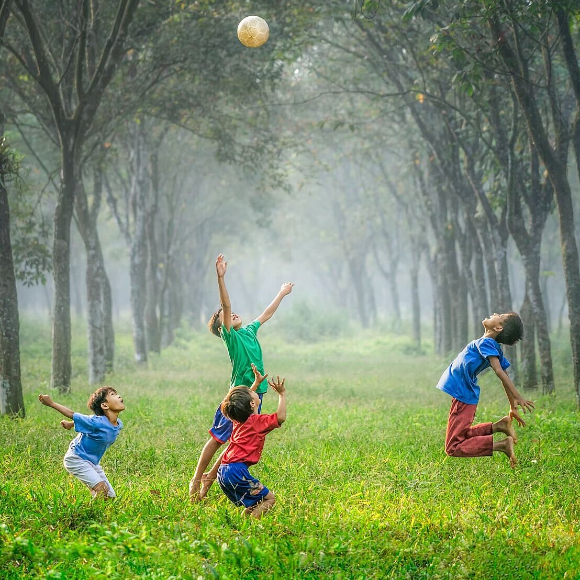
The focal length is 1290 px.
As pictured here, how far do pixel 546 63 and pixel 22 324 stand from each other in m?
39.8

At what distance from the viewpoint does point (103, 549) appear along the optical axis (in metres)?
8.23

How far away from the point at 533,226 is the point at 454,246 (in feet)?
48.1

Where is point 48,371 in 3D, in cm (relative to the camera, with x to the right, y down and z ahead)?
(-590, 201, 3155)

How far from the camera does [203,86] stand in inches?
1184

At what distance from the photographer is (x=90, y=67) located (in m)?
24.8

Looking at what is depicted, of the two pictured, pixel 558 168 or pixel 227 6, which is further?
pixel 227 6

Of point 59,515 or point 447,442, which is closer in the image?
point 59,515

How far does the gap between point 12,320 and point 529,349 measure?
11023 mm

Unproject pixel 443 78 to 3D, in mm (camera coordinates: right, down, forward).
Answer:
(3375, -4640, 28297)

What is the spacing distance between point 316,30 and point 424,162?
773 cm

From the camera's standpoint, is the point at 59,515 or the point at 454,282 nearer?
the point at 59,515

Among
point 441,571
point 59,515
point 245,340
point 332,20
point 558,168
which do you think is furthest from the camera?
point 332,20

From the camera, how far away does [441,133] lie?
31141mm

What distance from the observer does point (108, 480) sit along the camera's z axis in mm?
11398

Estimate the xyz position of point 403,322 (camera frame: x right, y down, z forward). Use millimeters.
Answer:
(6430, 1848, 72750)

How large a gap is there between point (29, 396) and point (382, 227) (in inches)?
1828

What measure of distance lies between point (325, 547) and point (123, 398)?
14.0 meters

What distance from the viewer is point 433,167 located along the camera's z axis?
37.2m

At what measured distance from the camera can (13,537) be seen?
9055 mm

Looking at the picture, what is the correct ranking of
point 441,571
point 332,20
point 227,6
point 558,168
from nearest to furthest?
point 441,571
point 558,168
point 227,6
point 332,20

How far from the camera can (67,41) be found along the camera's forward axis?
82.2 ft

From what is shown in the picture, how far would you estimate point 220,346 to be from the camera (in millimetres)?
53656
